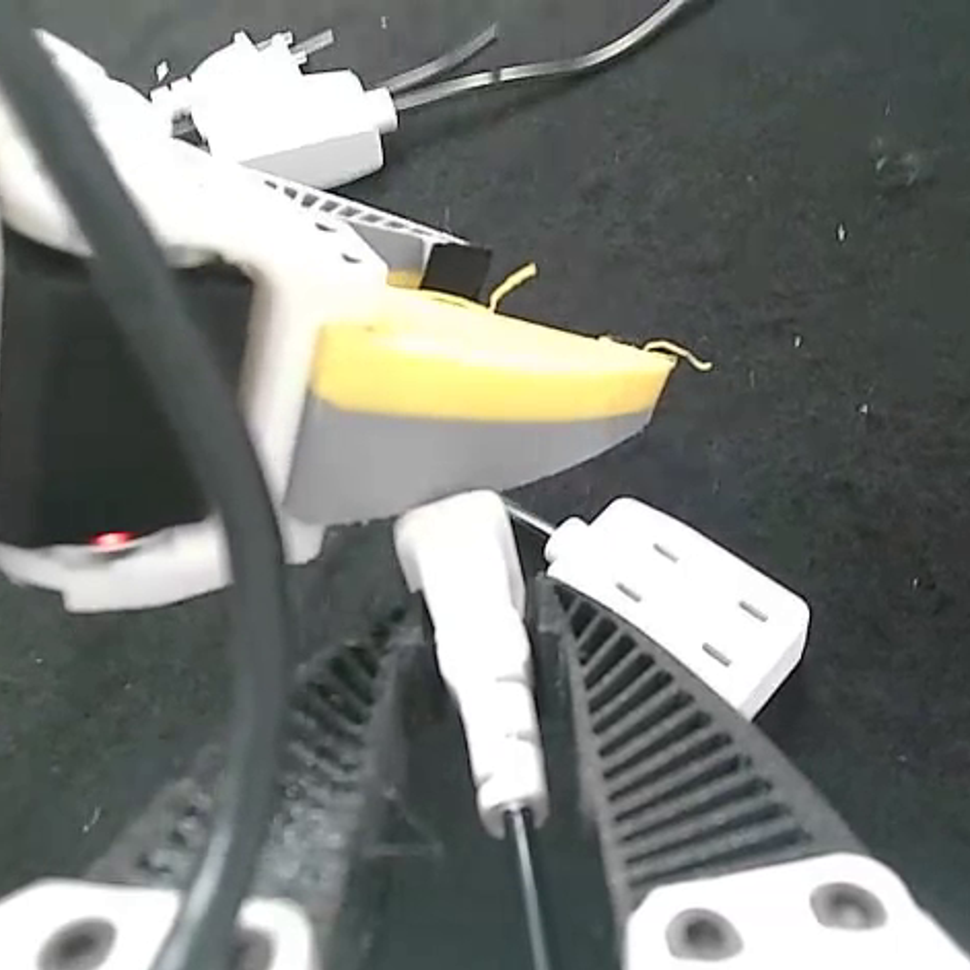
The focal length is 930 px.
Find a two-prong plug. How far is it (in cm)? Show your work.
Pixel: (485, 682)
Endpoints: (442, 501), (543, 819)
Apparent size = sqrt((543 - 442)^2 + (819 - 501)^2) = 334 px
Real size ≈ 4.1 cm
Distance = focal length * real size / apparent size = 930 * 4.1 / 334 = 11.4 cm
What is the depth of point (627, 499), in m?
0.20
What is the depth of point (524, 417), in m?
0.12
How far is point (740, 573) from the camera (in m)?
0.18
